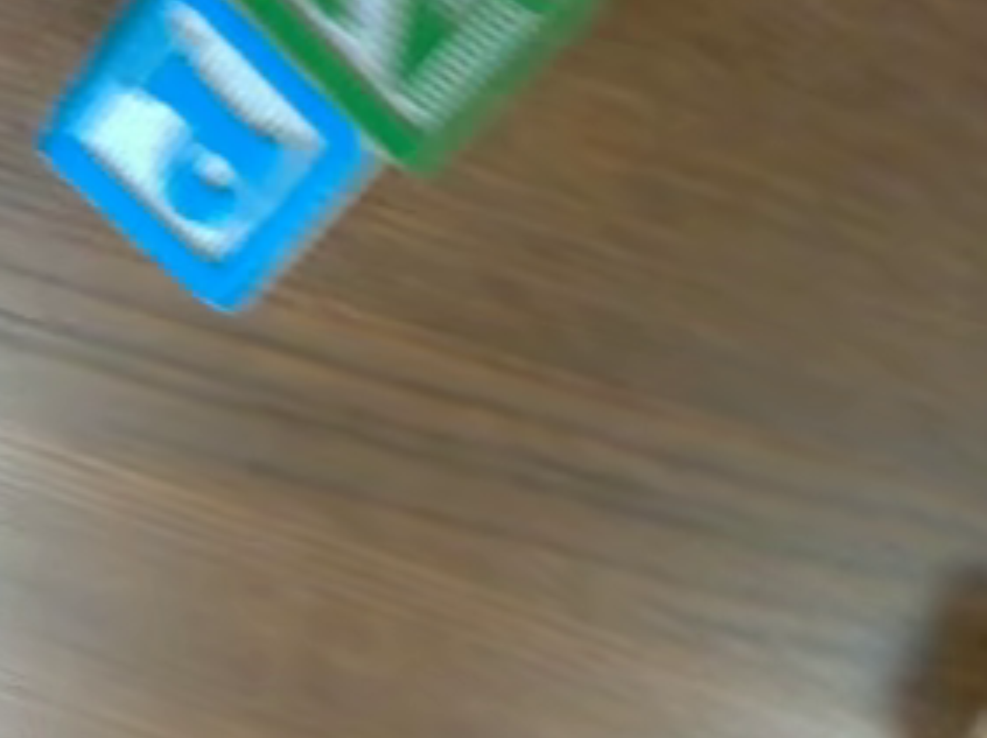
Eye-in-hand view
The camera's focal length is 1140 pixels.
Before I pick it up, is the blue-faced cube @ (197,138) wider than 2 centimetres? (yes/no) Yes
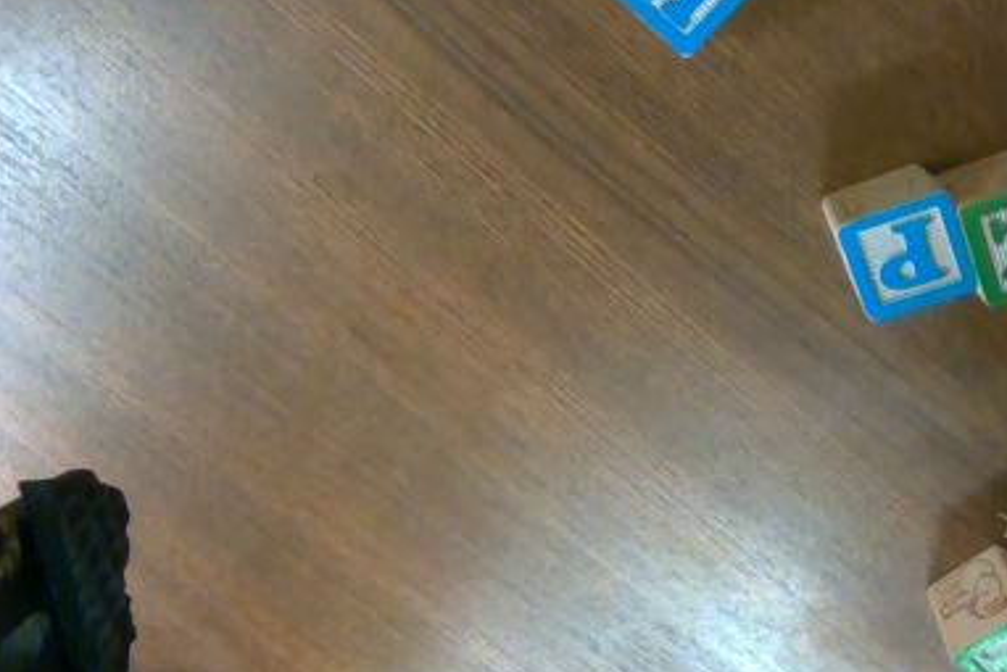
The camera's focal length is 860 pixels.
Before I pick it up, is the blue-faced wooden letter cube @ (894,220) wider than 5 centimetres? (yes/no) No
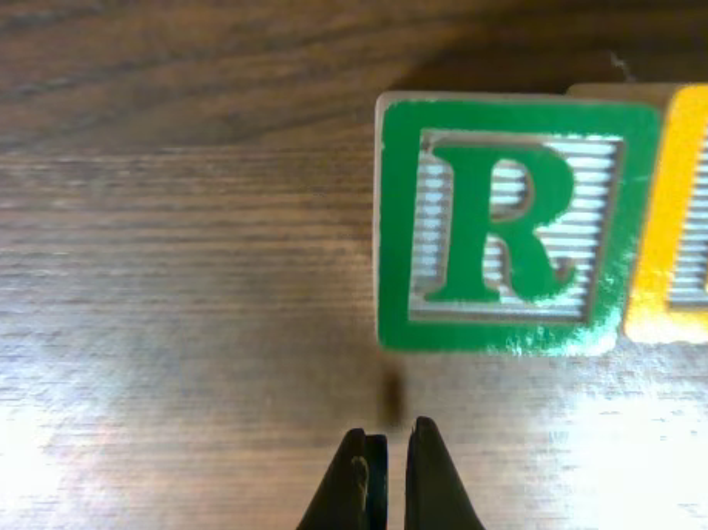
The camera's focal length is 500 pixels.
Before I pick it up, is the green-faced wooden cube @ (515,171) wider than 2 centimetres? (yes/no) Yes
